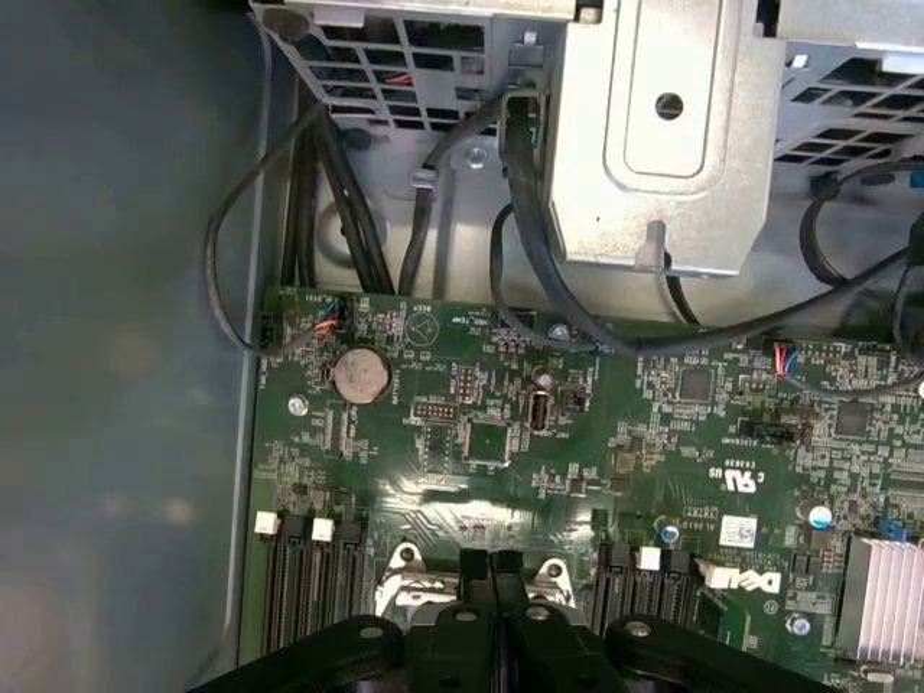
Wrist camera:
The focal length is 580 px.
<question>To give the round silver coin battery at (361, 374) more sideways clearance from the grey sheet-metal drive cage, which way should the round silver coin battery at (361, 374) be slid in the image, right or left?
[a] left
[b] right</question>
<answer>a</answer>
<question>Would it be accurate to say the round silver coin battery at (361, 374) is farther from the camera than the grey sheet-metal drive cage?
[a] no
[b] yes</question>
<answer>b</answer>
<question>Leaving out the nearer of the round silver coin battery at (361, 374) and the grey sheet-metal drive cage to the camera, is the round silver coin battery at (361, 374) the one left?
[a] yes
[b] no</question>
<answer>a</answer>
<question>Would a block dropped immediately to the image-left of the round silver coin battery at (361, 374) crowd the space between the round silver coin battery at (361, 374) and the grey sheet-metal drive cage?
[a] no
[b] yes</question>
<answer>a</answer>
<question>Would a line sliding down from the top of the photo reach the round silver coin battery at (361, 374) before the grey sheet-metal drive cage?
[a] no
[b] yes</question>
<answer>a</answer>
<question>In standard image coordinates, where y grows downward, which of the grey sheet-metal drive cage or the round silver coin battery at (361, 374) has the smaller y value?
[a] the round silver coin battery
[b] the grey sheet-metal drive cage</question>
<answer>b</answer>
